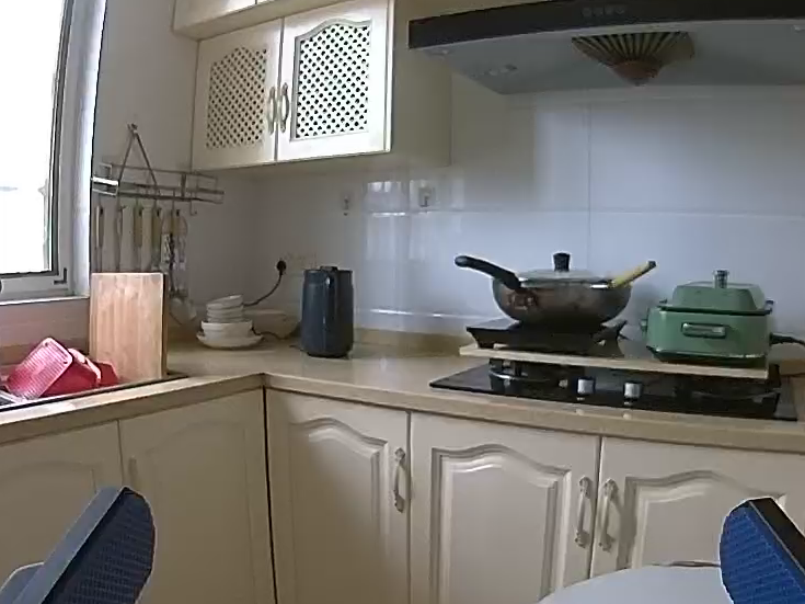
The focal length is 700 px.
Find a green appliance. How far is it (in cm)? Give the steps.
Pixel: (714, 322)
Endpoints: (704, 362), (712, 279)
Size in the image = sqrt((712 - 704)^2 + (362 - 279)^2) = 83 px
Physical size ≈ 16.7 cm
Distance from the camera = focal length * physical size / size in the image = 700 * 16.7 / 83 = 140.8 cm
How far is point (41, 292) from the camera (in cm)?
165.2
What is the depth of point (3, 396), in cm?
132.8
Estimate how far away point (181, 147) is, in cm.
210.9
